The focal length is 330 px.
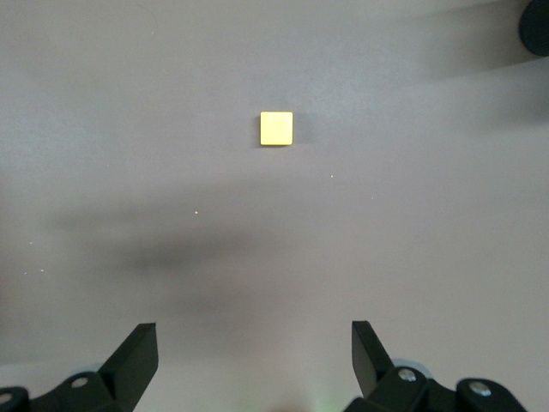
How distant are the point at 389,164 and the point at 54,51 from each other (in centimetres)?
58.3

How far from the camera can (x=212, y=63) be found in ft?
1.758

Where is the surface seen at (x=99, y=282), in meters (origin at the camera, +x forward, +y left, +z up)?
(0.614, 0.329, -0.141)

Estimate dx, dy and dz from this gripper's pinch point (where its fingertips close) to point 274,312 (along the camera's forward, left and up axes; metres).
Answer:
(0.460, -0.008, -0.137)

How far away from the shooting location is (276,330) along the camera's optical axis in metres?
0.631

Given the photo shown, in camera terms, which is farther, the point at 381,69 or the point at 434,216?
the point at 434,216

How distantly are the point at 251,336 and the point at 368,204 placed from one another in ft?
1.083

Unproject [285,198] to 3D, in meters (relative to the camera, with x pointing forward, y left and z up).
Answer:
(0.580, -0.015, 0.015)

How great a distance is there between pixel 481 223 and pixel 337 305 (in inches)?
11.66

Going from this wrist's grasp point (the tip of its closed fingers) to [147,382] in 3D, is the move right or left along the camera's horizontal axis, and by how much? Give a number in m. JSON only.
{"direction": "left", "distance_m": 0.043}

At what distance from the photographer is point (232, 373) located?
2.134 feet

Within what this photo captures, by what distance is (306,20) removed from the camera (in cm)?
52.1

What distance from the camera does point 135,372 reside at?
12.6 cm

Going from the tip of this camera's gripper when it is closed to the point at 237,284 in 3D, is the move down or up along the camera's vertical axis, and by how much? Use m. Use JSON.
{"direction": "down", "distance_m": 0.083}

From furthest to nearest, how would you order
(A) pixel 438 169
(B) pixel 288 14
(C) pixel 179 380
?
1. (C) pixel 179 380
2. (A) pixel 438 169
3. (B) pixel 288 14

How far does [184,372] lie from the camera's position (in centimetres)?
65.1

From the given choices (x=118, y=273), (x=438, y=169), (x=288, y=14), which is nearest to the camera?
(x=288, y=14)

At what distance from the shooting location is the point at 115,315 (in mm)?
627

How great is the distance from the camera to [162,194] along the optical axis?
580 millimetres

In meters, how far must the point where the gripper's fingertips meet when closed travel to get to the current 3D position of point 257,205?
0.425

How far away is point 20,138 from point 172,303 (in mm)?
389

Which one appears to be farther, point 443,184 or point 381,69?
point 443,184

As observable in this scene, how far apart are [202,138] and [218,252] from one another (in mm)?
203

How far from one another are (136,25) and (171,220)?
32.2cm

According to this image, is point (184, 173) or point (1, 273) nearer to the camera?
point (184, 173)

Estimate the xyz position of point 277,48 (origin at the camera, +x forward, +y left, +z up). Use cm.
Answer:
(53.1, -0.1, 25.5)

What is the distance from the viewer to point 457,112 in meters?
0.547
